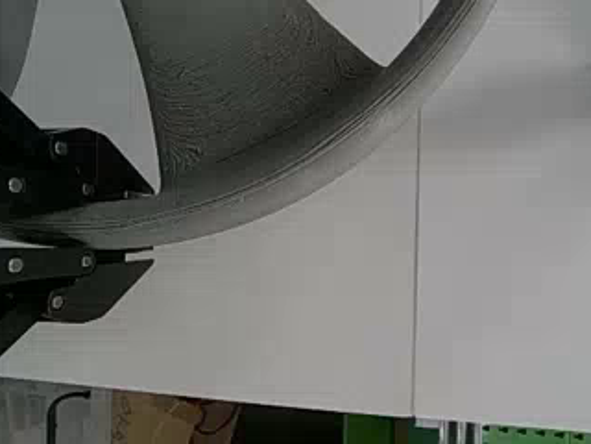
(1) Distance to the spot at <85, 365> exceeds distance to the spot at <401, 108> by how much? No need to be exact.
Solution: Approximately 11 inches
(2) Work out how far the spot at <543, 106> is from the camera's viewpoint. No need to be exact.
Solution: Approximately 13 inches
(3) Estimate depth: the gray wheel seen at <318, 174>. No need to be exact.
Solution: Approximately 4 inches
(4) Between the spot at <15, 380> and the spot at <372, 346>, which is nearer the lens?
Solution: The spot at <372, 346>
(5) between the spot at <348, 374> and the spot at <63, 41> which is further from camera
Solution: The spot at <63, 41>
